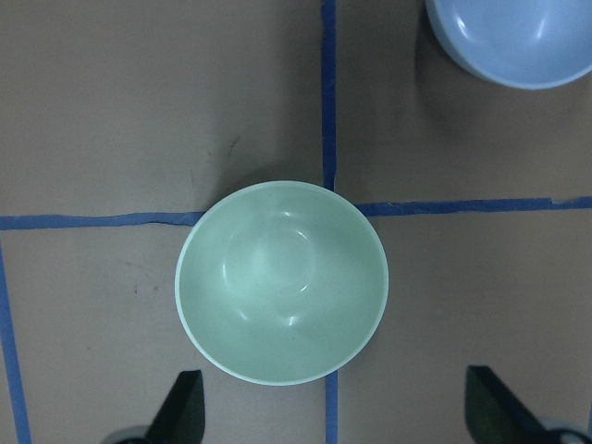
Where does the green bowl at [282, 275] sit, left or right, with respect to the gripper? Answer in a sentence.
I'd say left.

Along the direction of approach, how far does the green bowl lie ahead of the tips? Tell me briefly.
About 16.2 cm along the axis.

